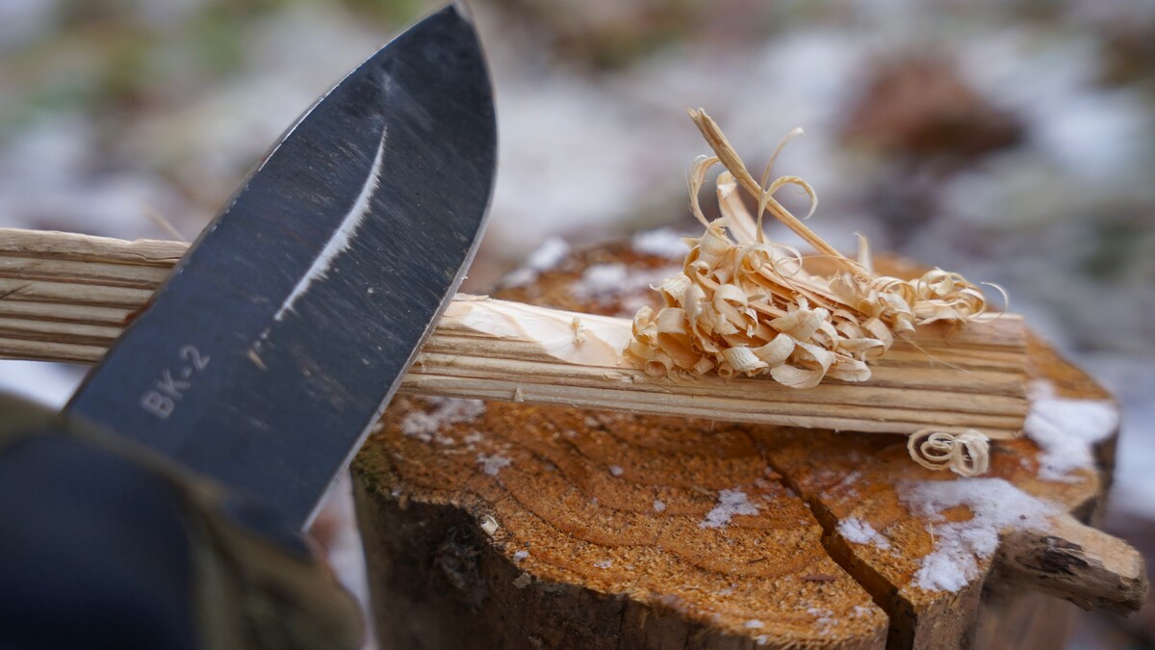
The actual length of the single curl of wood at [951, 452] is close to sixteen millimetres.
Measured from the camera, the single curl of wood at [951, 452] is two hundred twenty-six millimetres away.
